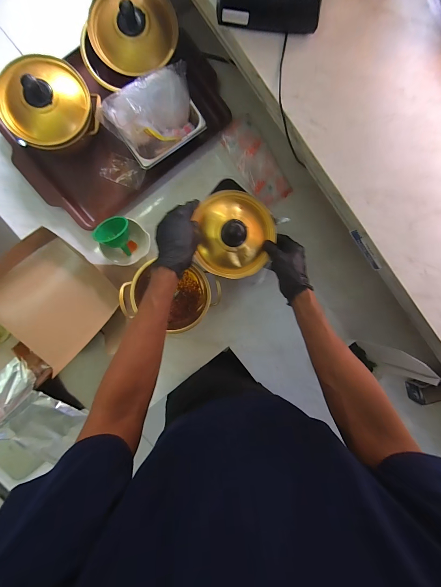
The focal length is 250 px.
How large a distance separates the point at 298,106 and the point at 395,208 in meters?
0.243

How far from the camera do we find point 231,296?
0.644 meters

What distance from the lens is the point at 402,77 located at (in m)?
0.434

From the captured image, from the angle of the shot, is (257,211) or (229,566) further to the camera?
(257,211)

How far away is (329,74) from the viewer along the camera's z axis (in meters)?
0.425

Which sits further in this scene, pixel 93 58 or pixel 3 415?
pixel 3 415

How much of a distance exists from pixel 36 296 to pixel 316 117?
0.704 meters

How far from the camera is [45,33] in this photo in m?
1.728

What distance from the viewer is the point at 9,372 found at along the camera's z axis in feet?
2.011

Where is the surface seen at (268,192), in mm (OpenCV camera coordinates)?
(120, -254, 633)

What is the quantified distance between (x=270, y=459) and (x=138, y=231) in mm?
517

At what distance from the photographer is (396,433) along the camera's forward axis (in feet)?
1.058

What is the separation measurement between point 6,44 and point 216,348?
1989 mm

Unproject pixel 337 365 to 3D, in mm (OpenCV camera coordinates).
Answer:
(180, 110, 387)

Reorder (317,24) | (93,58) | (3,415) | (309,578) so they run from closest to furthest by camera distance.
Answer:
(309,578), (317,24), (93,58), (3,415)

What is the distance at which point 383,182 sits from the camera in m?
0.452

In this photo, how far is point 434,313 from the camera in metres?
0.475

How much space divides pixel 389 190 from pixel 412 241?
10.1 centimetres

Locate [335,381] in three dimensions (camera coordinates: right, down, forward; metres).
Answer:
(0.173, 0.133, 0.381)

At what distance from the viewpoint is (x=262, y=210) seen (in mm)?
523

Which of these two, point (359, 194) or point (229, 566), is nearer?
point (229, 566)

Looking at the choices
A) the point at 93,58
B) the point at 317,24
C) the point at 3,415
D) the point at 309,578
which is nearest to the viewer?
the point at 309,578

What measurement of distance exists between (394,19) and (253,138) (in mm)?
295
